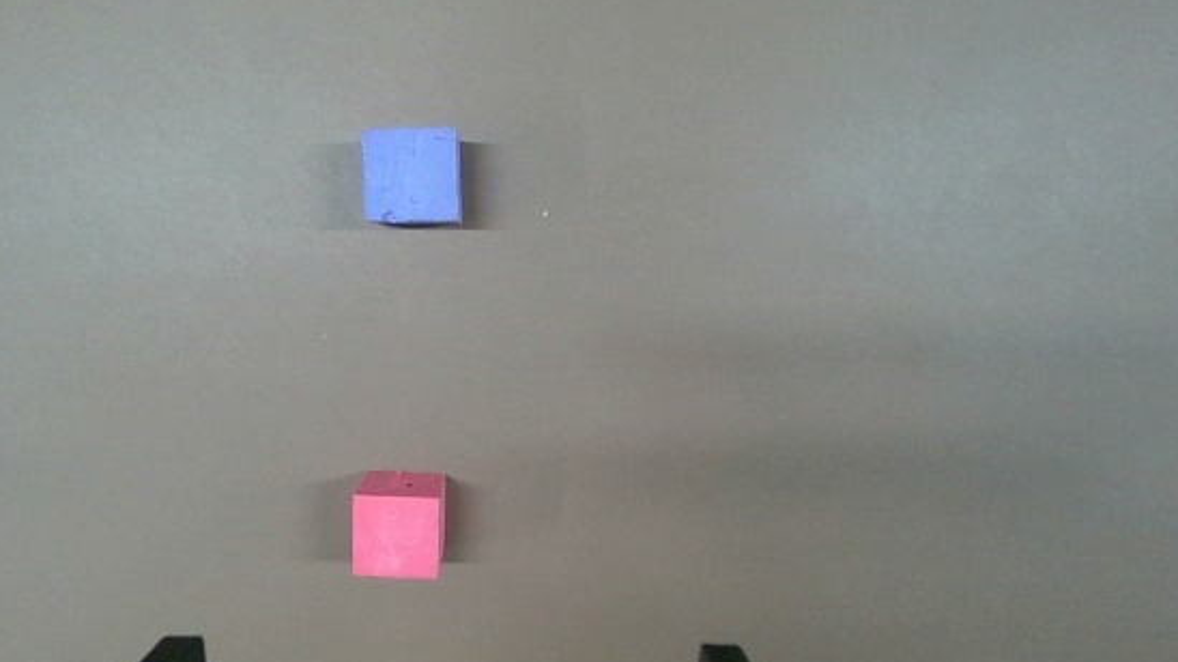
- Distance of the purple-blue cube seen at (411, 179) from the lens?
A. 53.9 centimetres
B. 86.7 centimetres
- A
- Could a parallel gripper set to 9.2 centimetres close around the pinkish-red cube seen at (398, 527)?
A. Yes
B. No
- A
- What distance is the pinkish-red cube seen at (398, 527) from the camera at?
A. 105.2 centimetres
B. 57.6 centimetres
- B
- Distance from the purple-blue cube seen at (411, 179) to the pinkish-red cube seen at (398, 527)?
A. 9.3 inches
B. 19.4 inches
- A
